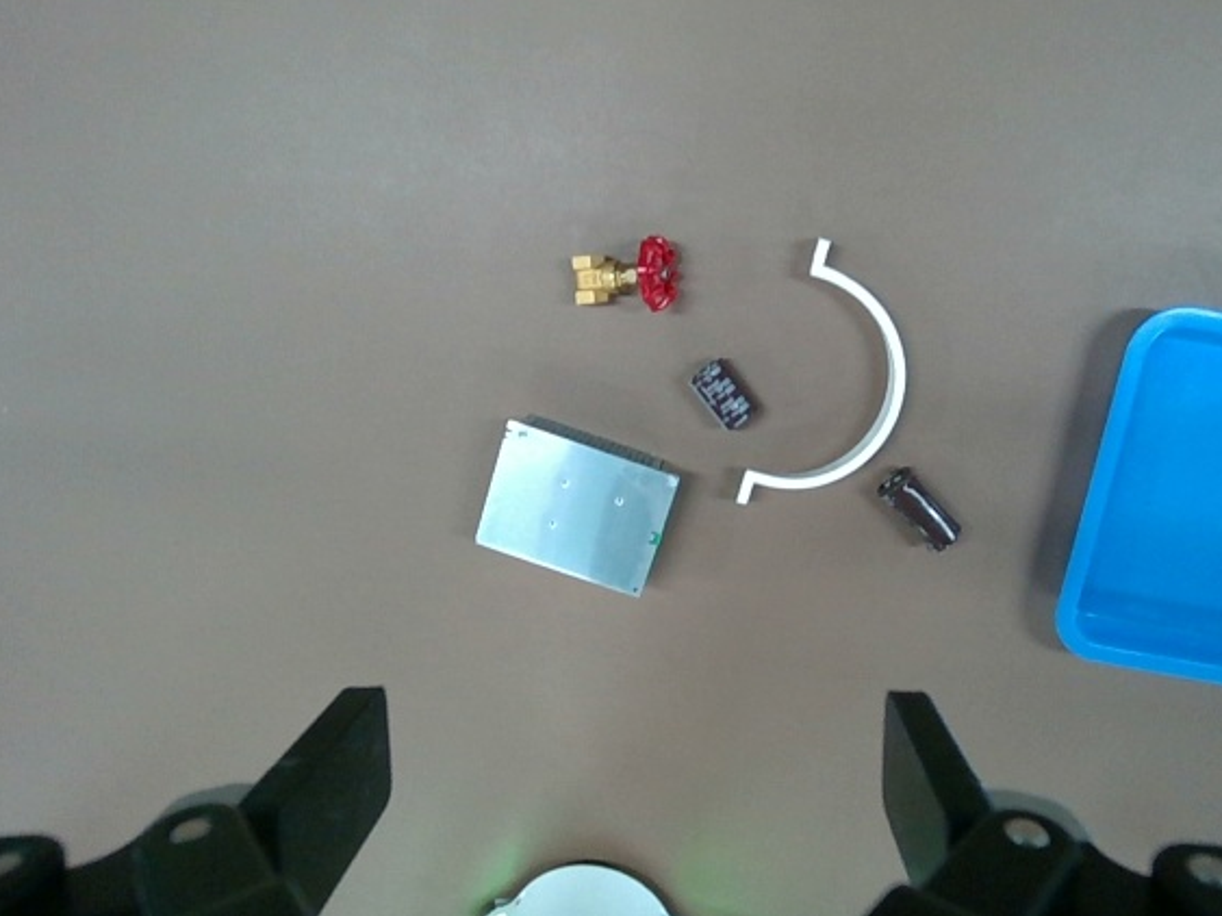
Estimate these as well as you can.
Q1. Which image direction, right or left, takes a centred tool away from the white curved clip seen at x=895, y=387?
A) left
B) right
A1. A

Q2. If I pad the canvas so the dark capacitor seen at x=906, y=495 ends up centred, which side needs no padding, left or right?
A) left
B) right
A2. A

Q3. A card covers exactly one half of the image, left or right. Which half must it be if the dark capacitor is hidden?
A) right
B) left
A3. A

Q4. Were the white curved clip exchanged with an item placed at the very middle of the picture, in which direction, left or right, would the white curved clip be carried?
A) left
B) right
A4. A

